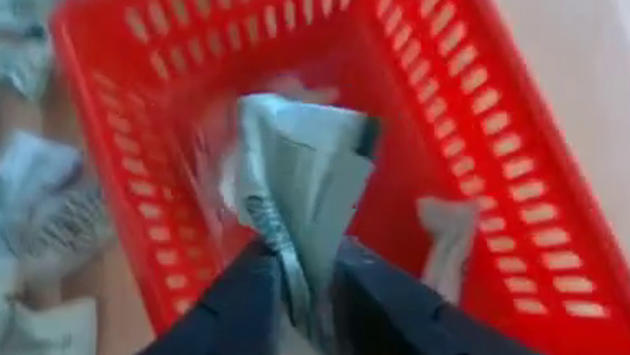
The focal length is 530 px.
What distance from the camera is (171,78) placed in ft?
0.62

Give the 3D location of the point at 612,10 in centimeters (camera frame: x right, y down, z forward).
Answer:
(11.5, -6.5, 21.8)

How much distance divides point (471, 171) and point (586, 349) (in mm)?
59

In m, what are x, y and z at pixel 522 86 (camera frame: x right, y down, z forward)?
(0.054, -0.024, 0.147)

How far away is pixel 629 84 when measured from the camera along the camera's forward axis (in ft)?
0.70

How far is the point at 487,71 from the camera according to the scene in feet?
0.51

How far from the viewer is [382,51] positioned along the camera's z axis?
0.20m

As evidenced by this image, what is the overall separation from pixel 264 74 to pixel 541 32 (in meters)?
0.11

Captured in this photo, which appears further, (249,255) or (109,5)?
(109,5)

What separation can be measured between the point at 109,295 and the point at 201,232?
0.04m

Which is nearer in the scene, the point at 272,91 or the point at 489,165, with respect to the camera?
the point at 489,165

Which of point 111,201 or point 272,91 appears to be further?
point 272,91

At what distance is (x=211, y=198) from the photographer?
0.19 metres

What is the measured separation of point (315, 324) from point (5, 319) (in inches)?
5.13

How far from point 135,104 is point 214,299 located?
11.9 cm

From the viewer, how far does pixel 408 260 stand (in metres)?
0.19

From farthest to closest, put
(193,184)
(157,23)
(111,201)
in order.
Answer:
(193,184) → (157,23) → (111,201)

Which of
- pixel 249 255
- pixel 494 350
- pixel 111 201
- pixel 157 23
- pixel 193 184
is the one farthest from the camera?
pixel 193 184

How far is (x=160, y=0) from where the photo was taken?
0.16m

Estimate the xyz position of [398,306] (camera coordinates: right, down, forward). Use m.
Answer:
(0.011, 0.018, 0.076)

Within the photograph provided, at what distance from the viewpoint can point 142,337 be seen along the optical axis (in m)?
0.18

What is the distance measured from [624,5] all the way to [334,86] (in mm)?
119

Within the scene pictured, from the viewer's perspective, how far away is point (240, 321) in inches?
2.74
